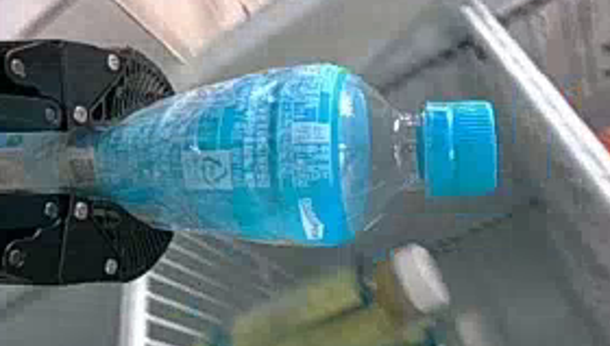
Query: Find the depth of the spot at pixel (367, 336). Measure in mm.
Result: 291 mm
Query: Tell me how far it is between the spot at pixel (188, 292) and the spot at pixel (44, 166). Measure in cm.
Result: 24.3 cm
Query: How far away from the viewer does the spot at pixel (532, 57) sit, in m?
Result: 0.366 m
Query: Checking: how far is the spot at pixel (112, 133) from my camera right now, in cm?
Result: 14.6 cm
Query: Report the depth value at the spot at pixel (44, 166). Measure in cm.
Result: 15.6 cm
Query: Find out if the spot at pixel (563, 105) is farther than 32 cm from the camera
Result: No
